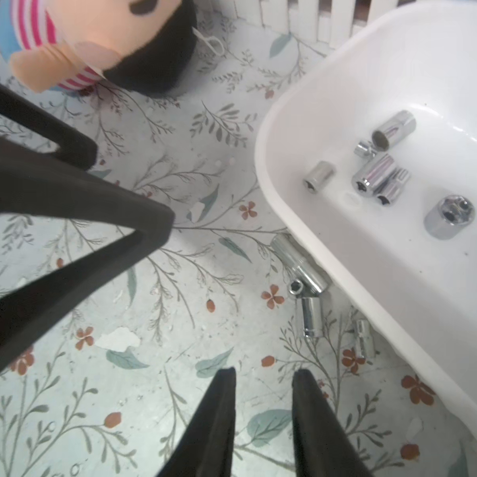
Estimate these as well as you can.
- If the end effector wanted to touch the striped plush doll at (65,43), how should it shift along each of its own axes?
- 164mm to the left, 121mm up and 197mm forward.
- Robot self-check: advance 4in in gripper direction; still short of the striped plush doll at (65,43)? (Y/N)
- Y.
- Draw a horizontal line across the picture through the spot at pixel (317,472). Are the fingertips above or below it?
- Above.
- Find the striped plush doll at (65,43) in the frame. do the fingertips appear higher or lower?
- Lower.
